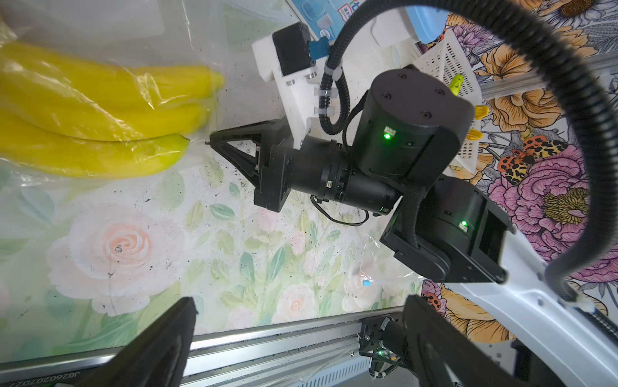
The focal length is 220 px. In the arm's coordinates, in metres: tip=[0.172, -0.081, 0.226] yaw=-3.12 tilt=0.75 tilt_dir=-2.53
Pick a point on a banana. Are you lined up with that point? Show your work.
Banana: pixel (100, 110)
Spot straight below the gripper: (192, 219)
Gap right in the image ≈ -0.075 m
Gap up in the image ≈ 0.105 m
Image right, in the arm's axes = (cos(yaw), sin(yaw)) = (cos(-3.12), sin(-3.12)) = (-1.000, -0.022)
Image up, in the arm's axes = (-sin(yaw), cos(yaw)) = (0.022, -1.000)
Move = gap right × image right + gap up × image up = -0.075 × (-1.000, -0.022) + 0.105 × (0.022, -1.000) = (0.077, -0.103) m
Target = tip + move = (0.172, -0.081) + (0.077, -0.103) = (0.249, -0.184) m
Distance to move = √(0.077² + (-0.103)²) = 0.129 m
Lined up (within 0.02 m)? 0.129 ≥ 0.02, so no
